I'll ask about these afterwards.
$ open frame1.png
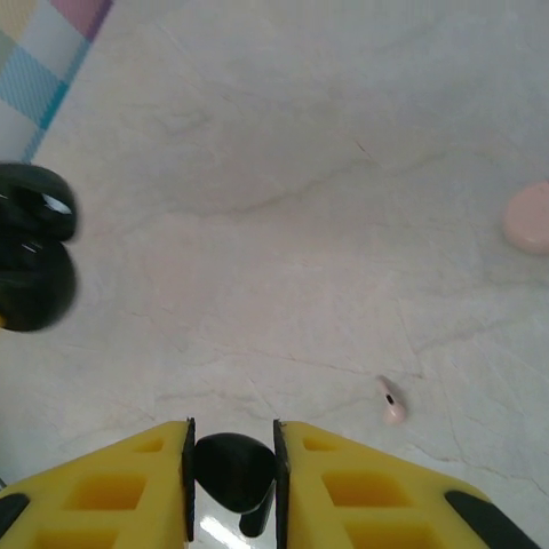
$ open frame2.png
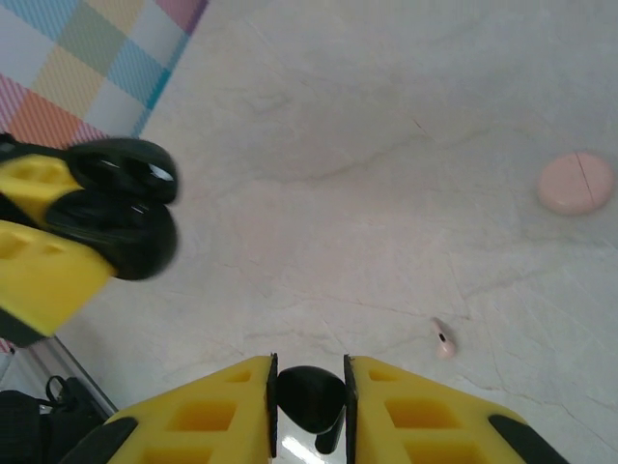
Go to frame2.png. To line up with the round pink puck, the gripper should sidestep right.
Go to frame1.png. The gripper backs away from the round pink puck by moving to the left.
